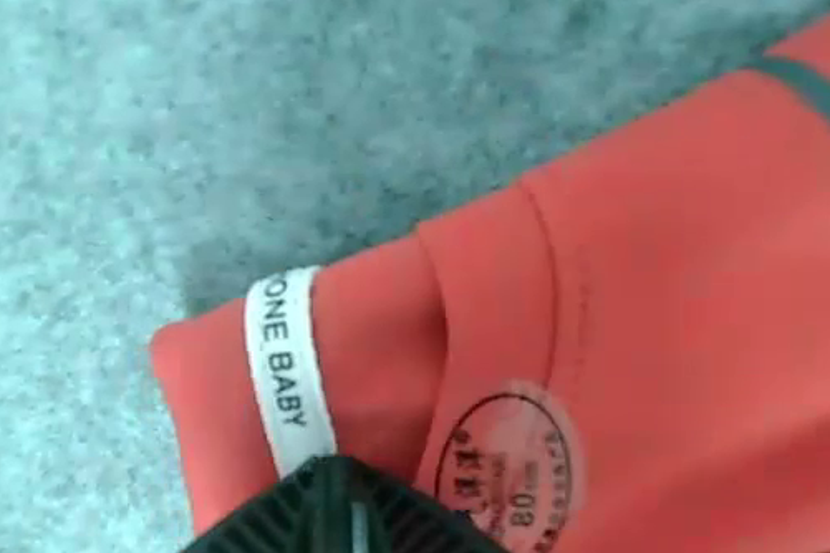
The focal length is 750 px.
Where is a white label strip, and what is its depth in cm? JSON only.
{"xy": [279, 366], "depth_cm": 11.5}
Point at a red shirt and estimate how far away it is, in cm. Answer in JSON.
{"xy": [660, 366], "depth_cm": 11.4}
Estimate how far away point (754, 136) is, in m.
0.11
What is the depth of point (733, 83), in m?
0.11
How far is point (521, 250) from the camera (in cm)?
11.3
